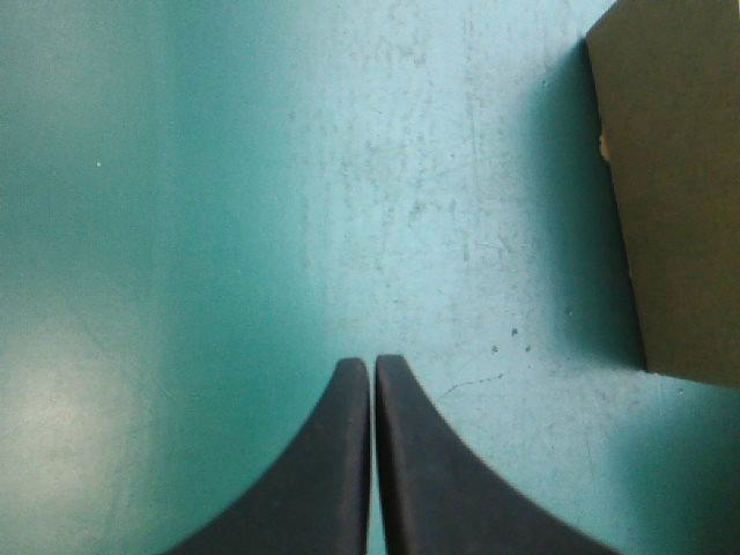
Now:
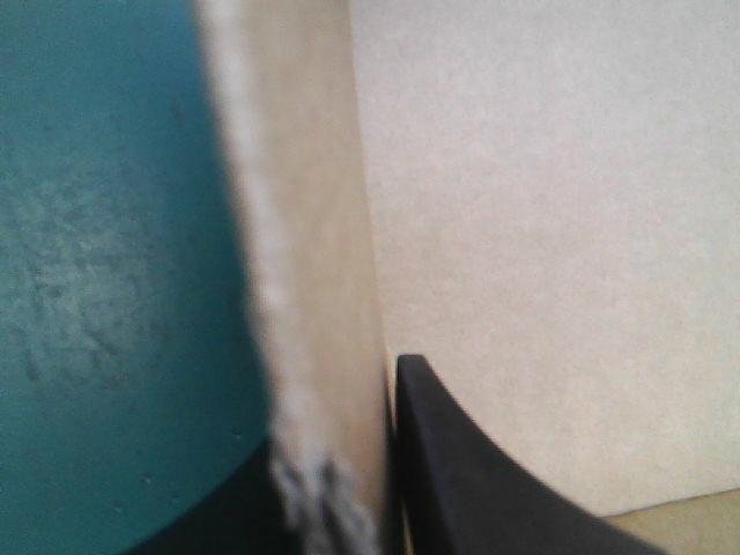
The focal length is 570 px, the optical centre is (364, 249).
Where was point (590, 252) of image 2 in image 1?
out of view
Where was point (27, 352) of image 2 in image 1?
[466, 244]
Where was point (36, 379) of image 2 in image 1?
[468, 260]
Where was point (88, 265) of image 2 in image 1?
[504, 202]
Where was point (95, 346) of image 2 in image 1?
[502, 246]
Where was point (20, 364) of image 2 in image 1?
[461, 250]
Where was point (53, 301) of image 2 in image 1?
[485, 218]
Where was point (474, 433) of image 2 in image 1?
on the gripper
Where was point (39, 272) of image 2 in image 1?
[481, 202]
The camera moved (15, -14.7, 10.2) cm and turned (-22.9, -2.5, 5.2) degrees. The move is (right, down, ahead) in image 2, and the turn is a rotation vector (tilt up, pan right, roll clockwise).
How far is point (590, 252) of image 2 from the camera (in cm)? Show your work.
Match in image 1: out of view, so can't triangulate
Depth ≈ 17.0 cm
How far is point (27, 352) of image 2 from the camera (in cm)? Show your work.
Match in image 1: (466, 244)
Lens distortion: small
Corrected for the turn = (466, 244) rotated by (22.9, 2.5, -5.2) degrees = (491, -11)
Shift in x = 491 - 27 = 464 px
Pixels from centre = 491 - 364 = 127 px
Depth = (focal length · move right - pixels from centre · move ahead) / shift = (570 · 15 - 127 · 10.2) / 464 = (8550 - 1295.4) / 464 = 7254.6 / 464 = 15.6 cm
